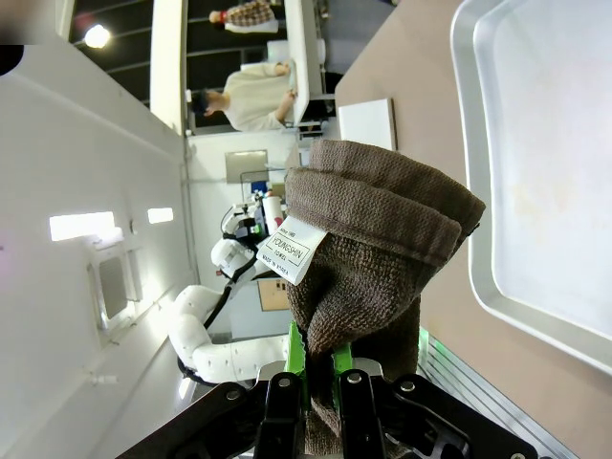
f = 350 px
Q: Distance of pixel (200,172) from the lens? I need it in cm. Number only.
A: 572.4
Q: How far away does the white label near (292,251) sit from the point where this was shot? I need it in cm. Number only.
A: 12.1
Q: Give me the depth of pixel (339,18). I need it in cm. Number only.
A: 331.8
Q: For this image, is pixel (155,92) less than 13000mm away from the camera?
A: Yes
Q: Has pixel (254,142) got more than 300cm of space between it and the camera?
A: Yes
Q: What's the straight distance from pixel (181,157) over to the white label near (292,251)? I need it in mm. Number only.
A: 6025
